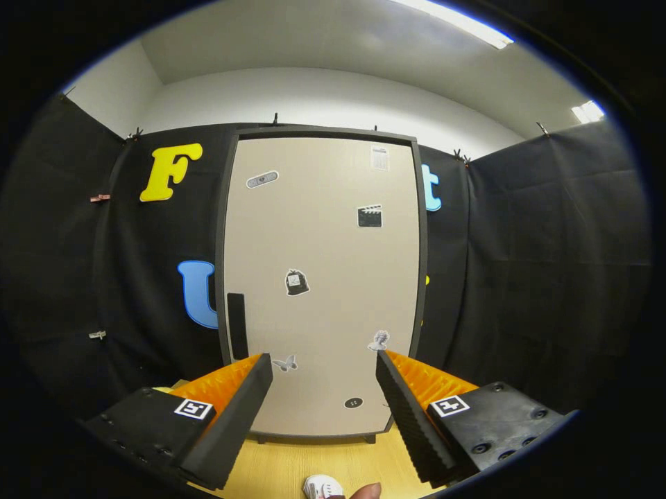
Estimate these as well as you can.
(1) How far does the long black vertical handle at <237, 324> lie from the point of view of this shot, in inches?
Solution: 14.7 inches
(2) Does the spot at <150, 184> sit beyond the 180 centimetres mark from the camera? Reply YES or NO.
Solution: NO
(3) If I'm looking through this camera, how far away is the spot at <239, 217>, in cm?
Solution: 38.8 centimetres
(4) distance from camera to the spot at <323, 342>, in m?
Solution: 0.390 metres
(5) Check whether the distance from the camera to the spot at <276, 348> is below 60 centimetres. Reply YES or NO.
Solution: YES
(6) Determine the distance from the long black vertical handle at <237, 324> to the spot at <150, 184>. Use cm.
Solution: 93.0 centimetres
